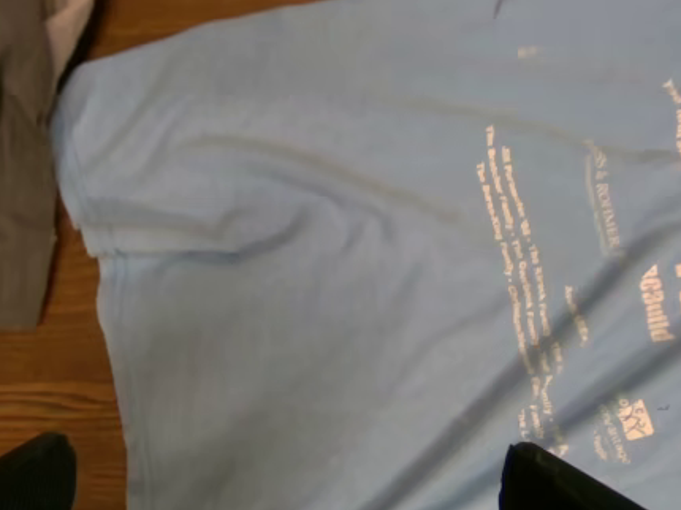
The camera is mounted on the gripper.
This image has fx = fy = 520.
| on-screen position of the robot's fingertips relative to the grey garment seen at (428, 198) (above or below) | Below |
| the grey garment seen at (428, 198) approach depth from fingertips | 23.2 cm |
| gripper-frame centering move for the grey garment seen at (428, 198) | Right: 8.3 cm and down: 2.1 cm |
